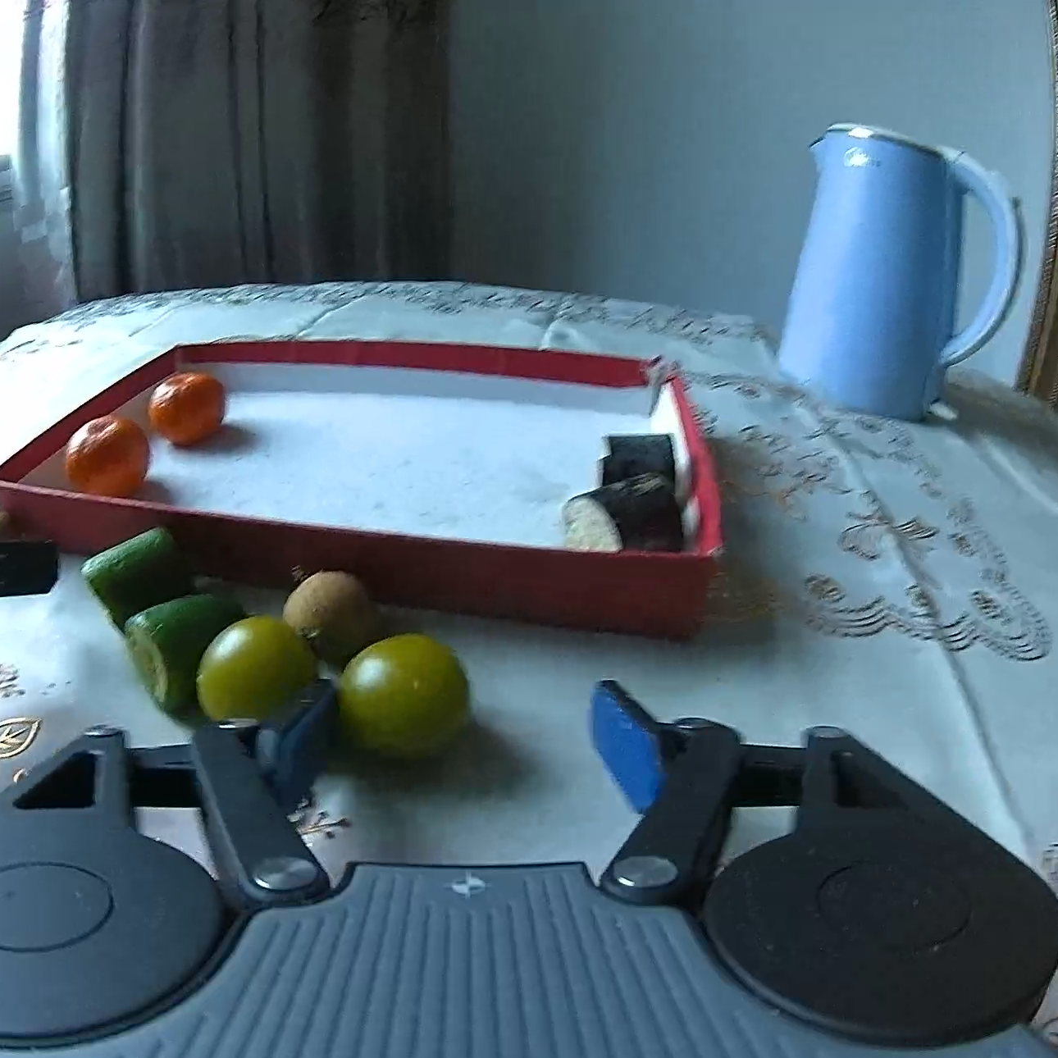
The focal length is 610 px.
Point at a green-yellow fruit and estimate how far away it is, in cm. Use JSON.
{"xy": [405, 697], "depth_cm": 14.7}
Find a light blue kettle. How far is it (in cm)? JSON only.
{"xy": [870, 339], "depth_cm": 37.7}
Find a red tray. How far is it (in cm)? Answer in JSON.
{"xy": [651, 594], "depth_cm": 18.9}
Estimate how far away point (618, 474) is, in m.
0.235
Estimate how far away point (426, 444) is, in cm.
31.0
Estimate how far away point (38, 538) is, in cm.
23.1
